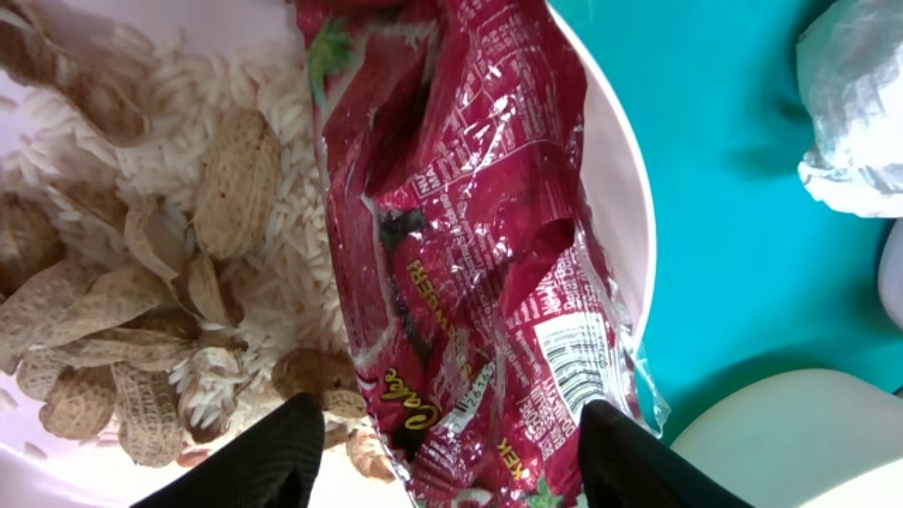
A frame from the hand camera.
**A card covers exactly one half of the image, right or left. Which half must it be if the part of the white bowl at (223, 26) is hidden?**
left

**Which side edge of the image is the wrapper at (851, 43) close to, right or left?**
right

